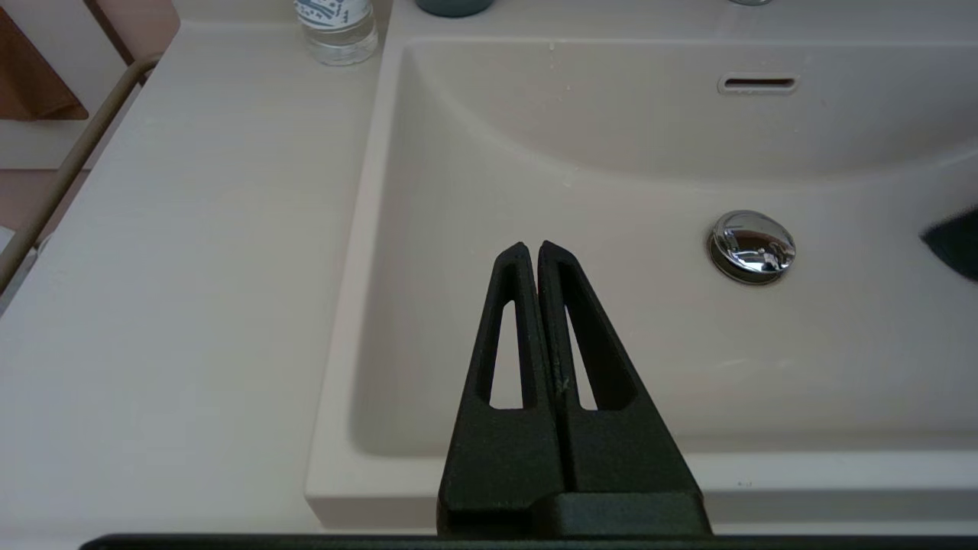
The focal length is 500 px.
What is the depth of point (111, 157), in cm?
42.4
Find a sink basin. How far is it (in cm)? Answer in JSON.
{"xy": [582, 128], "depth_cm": 45.0}
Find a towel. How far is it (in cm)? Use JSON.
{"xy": [39, 98], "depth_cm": 57.5}
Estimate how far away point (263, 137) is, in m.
0.432
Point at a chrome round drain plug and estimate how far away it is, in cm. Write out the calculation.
Location: (749, 241)
Edge pixels: (714, 225), (786, 270)
Size in the image = √((786 - 714)² + (270 - 225)²) = 85 px
Actual size ≈ 7.0 cm
Depth = focal length × actual size / size in the image = 500 × 7.0 / 85 = 41.2 cm
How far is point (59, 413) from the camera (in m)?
0.315
